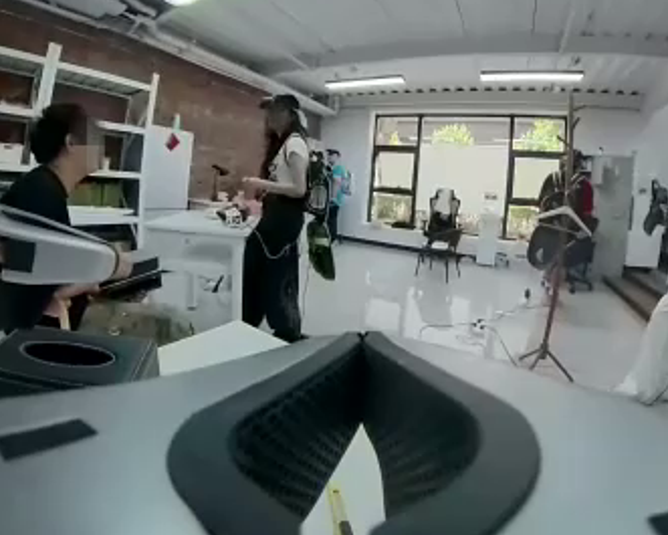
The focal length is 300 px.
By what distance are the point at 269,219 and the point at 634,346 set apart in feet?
9.903

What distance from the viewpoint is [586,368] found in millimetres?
1766

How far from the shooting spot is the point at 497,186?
425.4 centimetres

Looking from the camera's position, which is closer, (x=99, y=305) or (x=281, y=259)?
(x=99, y=305)

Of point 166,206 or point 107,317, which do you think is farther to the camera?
point 166,206

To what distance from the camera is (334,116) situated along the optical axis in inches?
187.70

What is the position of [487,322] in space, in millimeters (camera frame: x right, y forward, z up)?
(1343, 2581, -531)

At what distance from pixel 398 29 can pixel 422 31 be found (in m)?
0.272

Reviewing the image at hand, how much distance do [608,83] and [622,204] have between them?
1.816 meters

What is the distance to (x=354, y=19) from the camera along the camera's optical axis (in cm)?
251.5

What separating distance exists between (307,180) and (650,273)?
512.0 cm

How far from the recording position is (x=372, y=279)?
374.5cm

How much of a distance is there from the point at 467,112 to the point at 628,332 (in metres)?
3.742

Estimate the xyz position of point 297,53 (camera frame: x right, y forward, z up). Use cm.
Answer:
(-56.6, 349.8, 285.3)

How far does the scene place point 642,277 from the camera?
3218 millimetres

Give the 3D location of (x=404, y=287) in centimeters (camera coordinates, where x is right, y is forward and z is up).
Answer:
(79.8, 348.4, -24.5)

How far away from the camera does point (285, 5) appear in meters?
2.347

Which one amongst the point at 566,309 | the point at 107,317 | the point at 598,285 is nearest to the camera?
the point at 107,317

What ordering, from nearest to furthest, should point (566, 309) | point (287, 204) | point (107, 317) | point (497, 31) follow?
point (107, 317) < point (287, 204) < point (497, 31) < point (566, 309)

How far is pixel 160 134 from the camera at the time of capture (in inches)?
107.72

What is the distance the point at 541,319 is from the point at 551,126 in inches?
124.88

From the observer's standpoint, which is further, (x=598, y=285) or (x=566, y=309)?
(x=598, y=285)

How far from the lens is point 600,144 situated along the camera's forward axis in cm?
331.4
